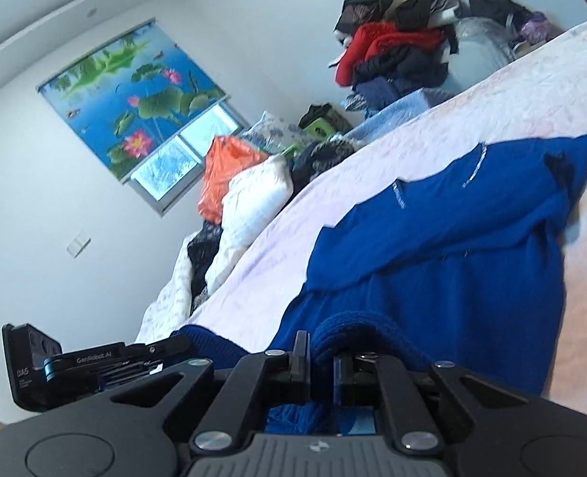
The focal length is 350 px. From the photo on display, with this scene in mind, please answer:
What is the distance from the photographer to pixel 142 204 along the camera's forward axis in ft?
7.920

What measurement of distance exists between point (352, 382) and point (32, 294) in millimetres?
2574

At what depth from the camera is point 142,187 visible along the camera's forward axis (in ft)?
8.058

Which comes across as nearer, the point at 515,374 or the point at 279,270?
the point at 515,374

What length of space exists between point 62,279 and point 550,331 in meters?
2.558

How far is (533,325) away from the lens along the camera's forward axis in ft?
0.659

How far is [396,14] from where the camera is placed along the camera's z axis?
5.620ft

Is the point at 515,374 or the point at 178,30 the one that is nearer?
the point at 515,374

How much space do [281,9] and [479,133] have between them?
268.7cm

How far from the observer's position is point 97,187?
2256 millimetres

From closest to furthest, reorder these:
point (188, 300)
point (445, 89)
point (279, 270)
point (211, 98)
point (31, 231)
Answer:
point (279, 270), point (188, 300), point (445, 89), point (31, 231), point (211, 98)

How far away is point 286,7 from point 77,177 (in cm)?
211.0

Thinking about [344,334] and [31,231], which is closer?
[344,334]

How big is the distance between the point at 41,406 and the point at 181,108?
9.298 ft

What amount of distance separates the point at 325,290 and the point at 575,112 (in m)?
0.437

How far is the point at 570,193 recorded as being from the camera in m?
0.246

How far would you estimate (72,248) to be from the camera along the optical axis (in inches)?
82.39

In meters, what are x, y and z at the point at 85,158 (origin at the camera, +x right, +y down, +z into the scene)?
(-1.553, -0.608, 2.230)

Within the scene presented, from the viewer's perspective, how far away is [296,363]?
0.098 m

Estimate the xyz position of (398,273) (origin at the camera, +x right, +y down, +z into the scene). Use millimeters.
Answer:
(120, 40, 388)

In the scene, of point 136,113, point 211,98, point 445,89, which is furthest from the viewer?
point 211,98

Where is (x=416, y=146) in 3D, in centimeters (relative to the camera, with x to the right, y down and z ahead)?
(25.1, -19.3, 67.7)

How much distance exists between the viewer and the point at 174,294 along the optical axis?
1.301 metres
